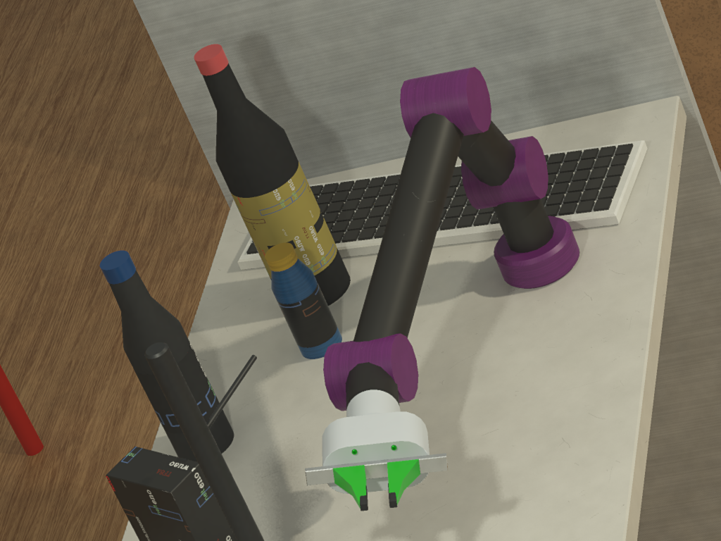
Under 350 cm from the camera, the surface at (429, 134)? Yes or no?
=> Yes.
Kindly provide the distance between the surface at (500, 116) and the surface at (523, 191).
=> Around 32 cm.
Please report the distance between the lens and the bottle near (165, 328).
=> Around 282 cm.
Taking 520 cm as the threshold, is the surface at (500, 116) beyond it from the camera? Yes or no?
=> No.
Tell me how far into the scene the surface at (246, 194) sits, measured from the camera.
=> Around 296 cm.
